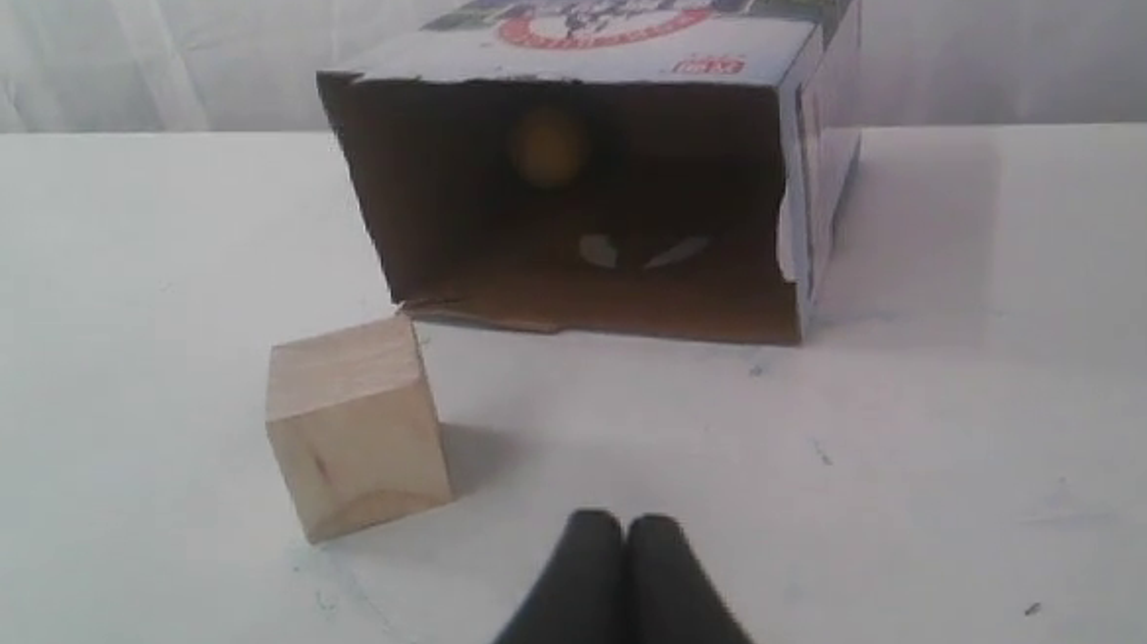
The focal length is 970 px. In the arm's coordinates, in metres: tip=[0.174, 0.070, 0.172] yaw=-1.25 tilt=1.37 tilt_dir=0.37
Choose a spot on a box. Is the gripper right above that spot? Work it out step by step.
Box: at (627, 38)
Where the gripper would land: below the image
Error right in the image ~ -0.005 m
Error up in the image ~ 0.407 m
Image right, in the arm's axes = (cos(yaw), sin(yaw)) = (cos(-1.25), sin(-1.25)) = (0.315, -0.949)
Image up, in the arm's axes = (-sin(yaw), cos(yaw)) = (0.949, 0.315)
Move = error right * image right + error up * image up = -0.005 * (0.315, -0.949) + 0.407 * (0.949, 0.315) = (0.385, 0.133) m
Target = tip + move = (0.174, 0.070) + (0.385, 0.133) = (0.559, 0.203) m
Distance to move = sqrt(0.385**2 + 0.133**2) = 0.407 m
Lined up (within 0.02 m)? 0.407 >= 0.02, so no
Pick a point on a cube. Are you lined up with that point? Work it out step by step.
Cube: at (356, 423)
Where the gripper would land: below the image
Error right in the image ~ -0.128 m
Error up in the image ~ 0.218 m
Image right, in the arm's axes = (cos(yaw), sin(yaw)) = (cos(-1.25), sin(-1.25)) = (0.315, -0.949)
Image up, in the arm's axes = (-sin(yaw), cos(yaw)) = (0.949, 0.315)
Move = error right * image right + error up * image up = -0.128 * (0.315, -0.949) + 0.218 * (0.949, 0.315) = (0.167, 0.190) m
Target = tip + move = (0.174, 0.070) + (0.167, 0.190) = (0.341, 0.260) m
Distance to move = sqrt(0.167**2 + 0.190**2) = 0.253 m
Lined up (within 0.02 m)? 0.253 >= 0.02, so no
